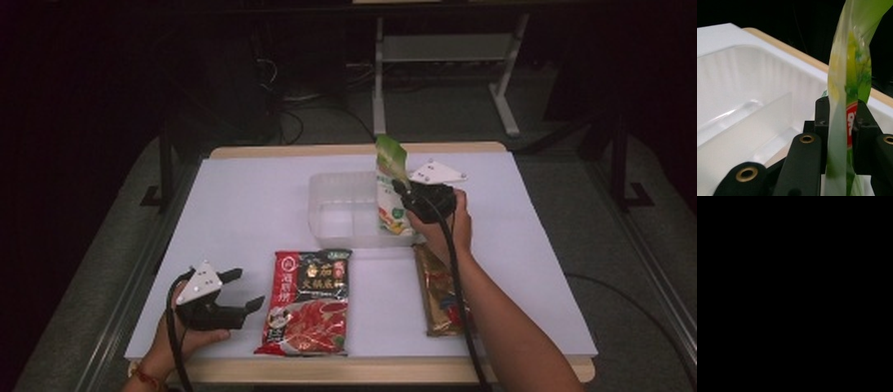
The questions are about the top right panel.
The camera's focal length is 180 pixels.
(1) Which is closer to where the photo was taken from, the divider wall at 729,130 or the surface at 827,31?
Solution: The nearer one is the divider wall at 729,130.
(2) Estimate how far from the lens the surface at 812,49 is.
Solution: 144.8 cm.
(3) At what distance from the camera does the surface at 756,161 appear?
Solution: Approximately 21.7 cm.
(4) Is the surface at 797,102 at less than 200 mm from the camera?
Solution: Nope.
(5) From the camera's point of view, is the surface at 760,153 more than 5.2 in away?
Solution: Yep.
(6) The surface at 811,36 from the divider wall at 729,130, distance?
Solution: Somewhere around 133.1 cm.
